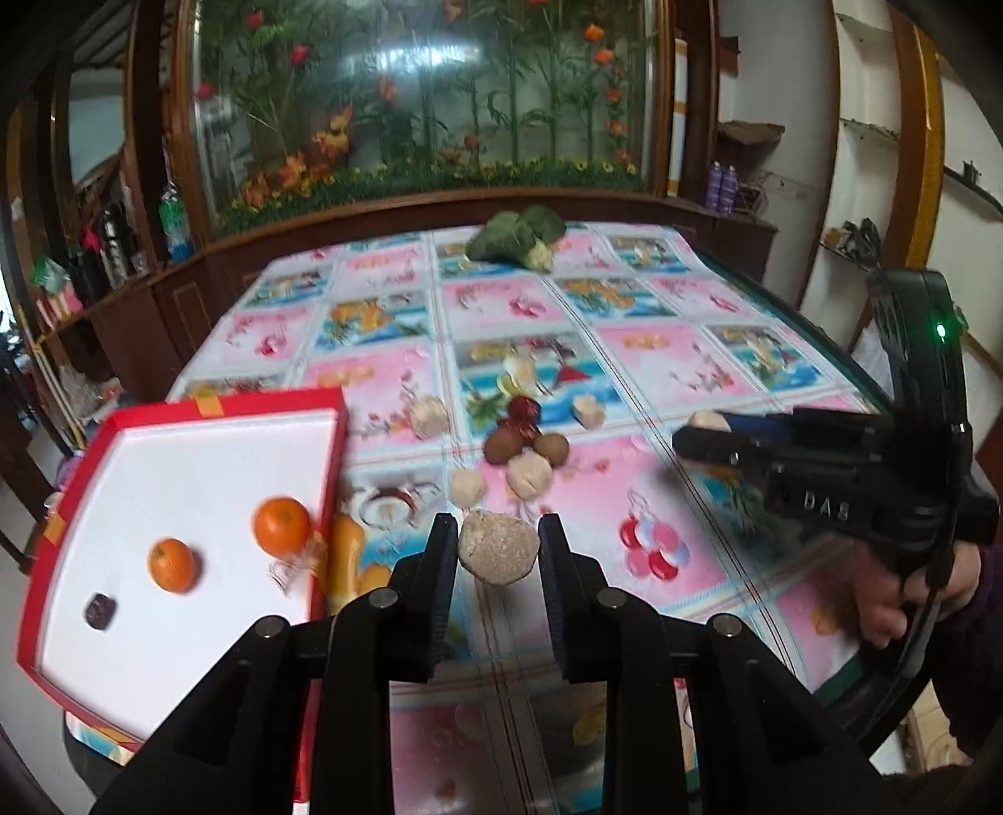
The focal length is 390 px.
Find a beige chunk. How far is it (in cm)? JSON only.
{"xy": [499, 547], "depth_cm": 11.6}
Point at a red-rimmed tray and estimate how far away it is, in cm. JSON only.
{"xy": [189, 471], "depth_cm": 22.6}
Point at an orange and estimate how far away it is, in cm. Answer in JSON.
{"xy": [280, 525], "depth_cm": 17.5}
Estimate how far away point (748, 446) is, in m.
0.15
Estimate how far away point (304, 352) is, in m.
0.36
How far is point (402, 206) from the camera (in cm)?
113.7
